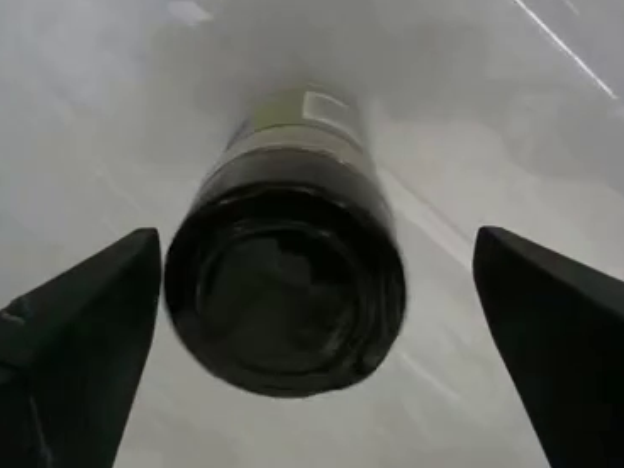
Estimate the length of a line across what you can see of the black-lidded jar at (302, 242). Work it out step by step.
Physical span ≈ 4.2 cm
Edge pixels: (165, 274), (391, 222)
Apparent span = √((391 − 165)² + (274 − 222)²) = 232 px
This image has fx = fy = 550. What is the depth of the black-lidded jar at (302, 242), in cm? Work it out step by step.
Distance from the camera = focal length × physical span ÷ apparent span = 550 × 4.2 ÷ 232 = 10.0 cm
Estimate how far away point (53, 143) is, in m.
0.207
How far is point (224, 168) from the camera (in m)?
0.110
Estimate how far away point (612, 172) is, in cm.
19.3
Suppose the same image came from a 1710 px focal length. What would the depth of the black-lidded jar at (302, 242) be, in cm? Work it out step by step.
Distance from the camera = focal length × physical span ÷ apparent span = 1710 × 4.2 ÷ 232 = 31.0 cm
